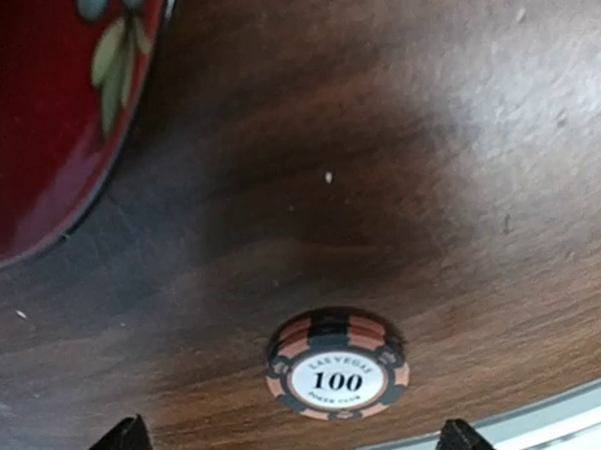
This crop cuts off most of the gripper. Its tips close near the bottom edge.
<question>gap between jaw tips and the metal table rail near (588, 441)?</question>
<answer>I estimate 5.5 in.</answer>
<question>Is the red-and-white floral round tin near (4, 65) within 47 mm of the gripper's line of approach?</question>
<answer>No</answer>
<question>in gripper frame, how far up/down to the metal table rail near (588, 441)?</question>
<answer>Move 2.2 in down.</answer>
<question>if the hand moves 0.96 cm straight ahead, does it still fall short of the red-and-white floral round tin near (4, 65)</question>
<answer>Yes</answer>
